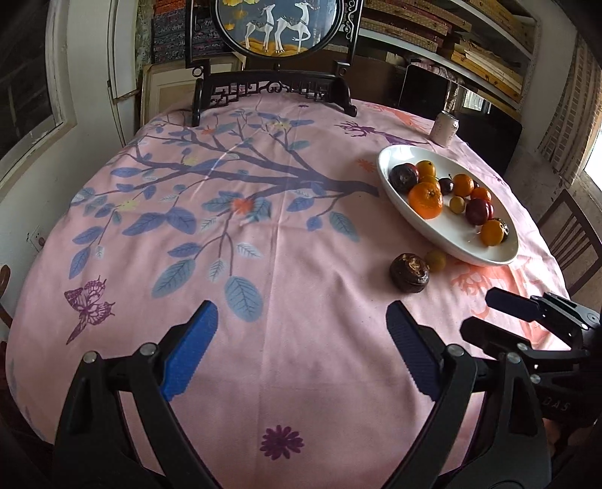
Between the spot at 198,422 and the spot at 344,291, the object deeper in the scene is the spot at 344,291.
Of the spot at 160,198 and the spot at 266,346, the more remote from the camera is the spot at 160,198.
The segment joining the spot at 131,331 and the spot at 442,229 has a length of 34.3 cm.
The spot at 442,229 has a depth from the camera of 25.3 cm.
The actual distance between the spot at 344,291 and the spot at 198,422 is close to 15.2 cm.
